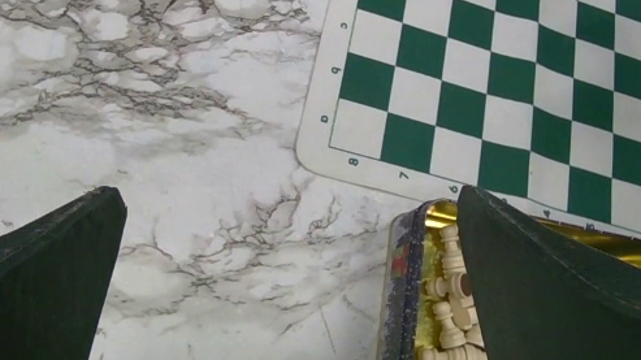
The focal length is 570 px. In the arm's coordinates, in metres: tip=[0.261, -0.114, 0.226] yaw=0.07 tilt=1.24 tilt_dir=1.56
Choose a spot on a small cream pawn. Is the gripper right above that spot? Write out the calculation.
Small cream pawn: at (450, 338)
Spot straight below the gripper: (225, 278)
Error right in the image ≈ 0.138 m
Error up in the image ≈ -0.037 m
Image right, in the arm's axes = (cos(yaw), sin(yaw)) = (cos(0.07), sin(0.07)) = (0.998, 0.070)
Image up, in the arm's axes = (-sin(yaw), cos(yaw)) = (-0.070, 0.998)
Move = error right * image right + error up * image up = 0.138 * (0.998, 0.070) + (-0.037) * (-0.070, 0.998) = (0.140, -0.027) m
New position = tip + move = (0.261, -0.114) + (0.140, -0.027) = (0.401, -0.141) m
Length of the move = sqrt(0.140^2 + (-0.027)^2) = 0.143 m
Lined up (within 0.02 m)? 0.143 >= 0.02, so no
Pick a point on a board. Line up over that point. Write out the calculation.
Board: at (515, 11)
Spot straight below the gripper: (225, 278)
Error right in the image ≈ 0.221 m
Error up in the image ≈ 0.211 m
Image right, in the arm's axes = (cos(yaw), sin(yaw)) = (cos(0.07), sin(0.07)) = (0.998, 0.070)
Image up, in the arm's axes = (-sin(yaw), cos(yaw)) = (-0.070, 0.998)
Move = error right * image right + error up * image up = 0.221 * (0.998, 0.070) + 0.211 * (-0.070, 0.998) = (0.206, 0.226) m
New position = tip + move = (0.261, -0.114) + (0.206, 0.226) = (0.467, 0.112) m
Length of the move = sqrt(0.206^2 + 0.226^2) = 0.306 m
Lined up to begin with (within 0.02 m)? 0.306 >= 0.02, so no
